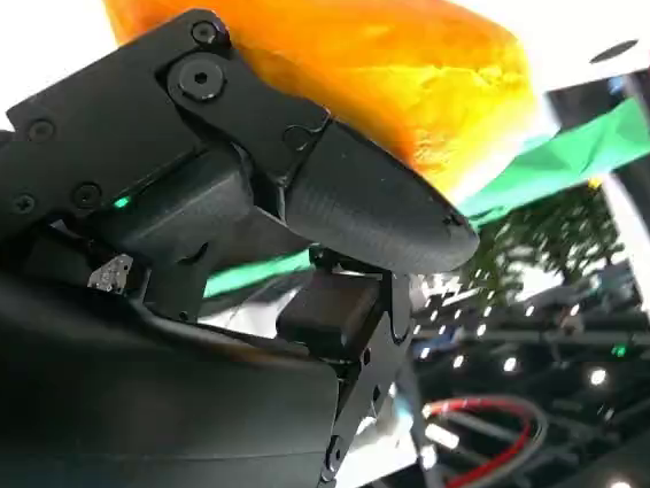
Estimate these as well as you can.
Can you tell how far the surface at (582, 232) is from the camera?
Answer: 3.934 meters.
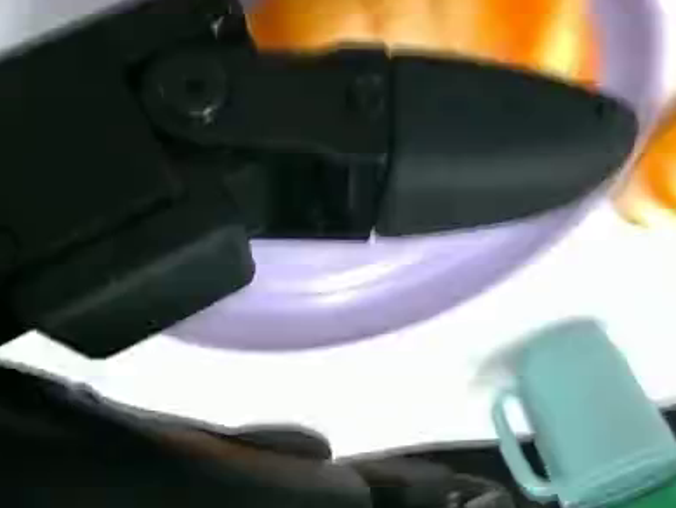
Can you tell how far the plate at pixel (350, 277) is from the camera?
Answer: 0.284 meters.
